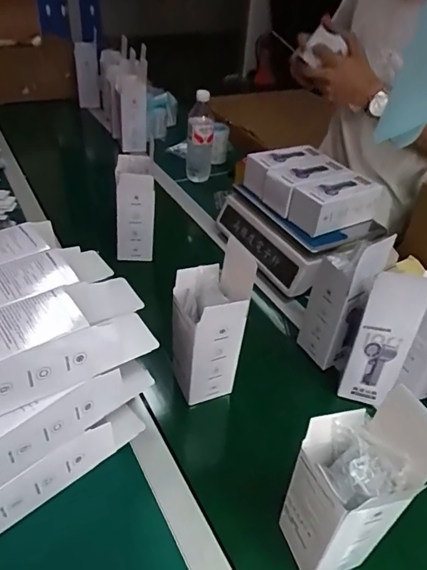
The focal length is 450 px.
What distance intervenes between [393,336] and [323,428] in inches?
8.36

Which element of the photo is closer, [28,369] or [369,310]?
[28,369]

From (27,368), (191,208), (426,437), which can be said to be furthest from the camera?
(191,208)

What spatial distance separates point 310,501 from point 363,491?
65 millimetres

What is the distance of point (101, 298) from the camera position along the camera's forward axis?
1.796 feet

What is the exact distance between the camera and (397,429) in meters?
0.415

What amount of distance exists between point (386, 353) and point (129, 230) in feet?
1.680

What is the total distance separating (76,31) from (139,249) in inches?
35.45

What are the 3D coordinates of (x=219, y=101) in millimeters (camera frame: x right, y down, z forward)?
(32, -915, 2230)

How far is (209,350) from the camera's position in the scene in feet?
1.944

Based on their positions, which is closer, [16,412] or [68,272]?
[16,412]

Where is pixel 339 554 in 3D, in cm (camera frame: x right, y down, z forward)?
(12.8, 27.4, 45.4)

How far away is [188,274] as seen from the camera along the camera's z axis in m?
0.591

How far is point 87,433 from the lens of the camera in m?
0.538

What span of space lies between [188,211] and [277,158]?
1.412ft

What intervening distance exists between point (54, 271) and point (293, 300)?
17.83 inches

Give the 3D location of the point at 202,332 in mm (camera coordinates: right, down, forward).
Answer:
(-14, 60, 563)

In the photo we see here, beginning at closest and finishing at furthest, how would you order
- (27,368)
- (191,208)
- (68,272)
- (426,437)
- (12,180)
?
(426,437) → (27,368) → (68,272) → (12,180) → (191,208)

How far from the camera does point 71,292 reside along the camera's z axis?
52.3 cm

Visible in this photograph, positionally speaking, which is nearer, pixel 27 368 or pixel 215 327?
pixel 27 368

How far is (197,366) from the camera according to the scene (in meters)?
0.609

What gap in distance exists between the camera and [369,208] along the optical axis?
844mm

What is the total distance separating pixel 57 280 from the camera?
20.84 inches
